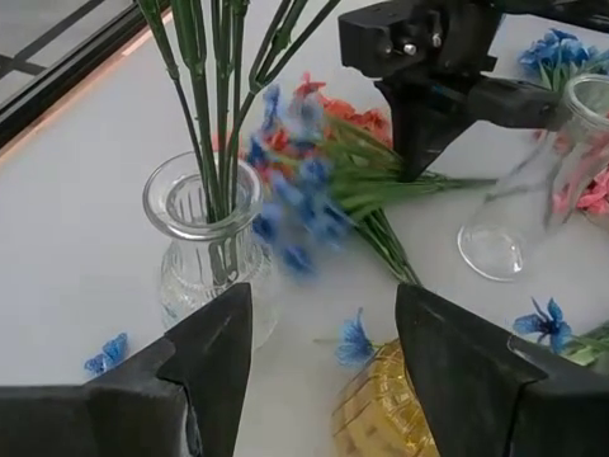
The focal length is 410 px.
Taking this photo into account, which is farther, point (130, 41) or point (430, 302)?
point (130, 41)

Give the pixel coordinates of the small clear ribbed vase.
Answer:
(209, 248)

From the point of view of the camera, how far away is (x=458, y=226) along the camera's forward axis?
1.152 feet

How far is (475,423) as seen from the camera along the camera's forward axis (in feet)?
0.232

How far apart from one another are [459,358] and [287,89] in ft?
1.339

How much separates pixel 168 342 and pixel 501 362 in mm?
55

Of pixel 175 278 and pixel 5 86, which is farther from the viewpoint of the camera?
pixel 5 86

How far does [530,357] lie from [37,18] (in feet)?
8.877

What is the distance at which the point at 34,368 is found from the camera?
9.79 inches

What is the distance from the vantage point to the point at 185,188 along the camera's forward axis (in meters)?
0.175

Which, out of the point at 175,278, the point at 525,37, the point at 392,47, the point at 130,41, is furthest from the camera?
the point at 525,37

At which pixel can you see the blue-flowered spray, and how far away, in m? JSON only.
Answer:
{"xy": [296, 202], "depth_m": 0.336}

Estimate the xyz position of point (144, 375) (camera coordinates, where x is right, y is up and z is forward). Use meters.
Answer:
(-0.024, -0.022, 0.059)

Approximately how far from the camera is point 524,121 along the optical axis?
0.780 feet

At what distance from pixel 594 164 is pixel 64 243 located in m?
0.361

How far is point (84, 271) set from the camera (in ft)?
0.963

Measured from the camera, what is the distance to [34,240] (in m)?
0.306

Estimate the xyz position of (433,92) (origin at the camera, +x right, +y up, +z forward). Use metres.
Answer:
(0.089, 0.094, 0.289)

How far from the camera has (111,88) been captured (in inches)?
16.67
